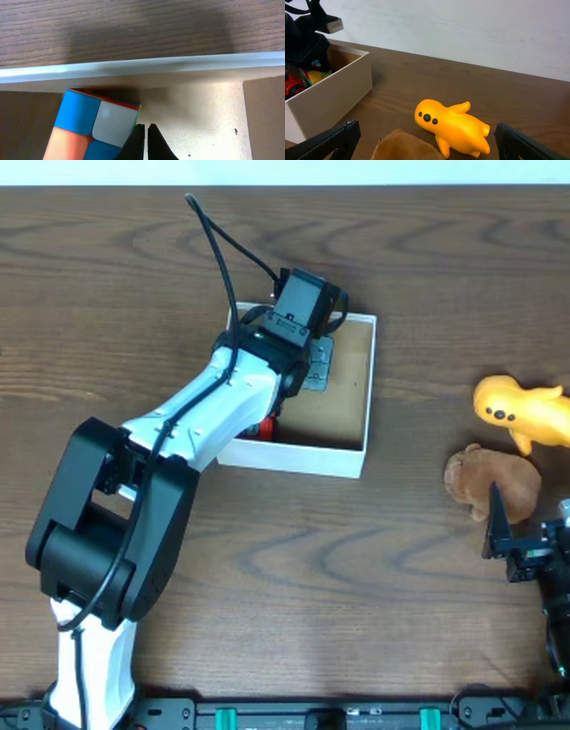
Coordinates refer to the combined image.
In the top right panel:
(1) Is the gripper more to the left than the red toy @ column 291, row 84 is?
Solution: Nope.
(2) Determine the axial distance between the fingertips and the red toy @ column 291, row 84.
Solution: 193 mm.
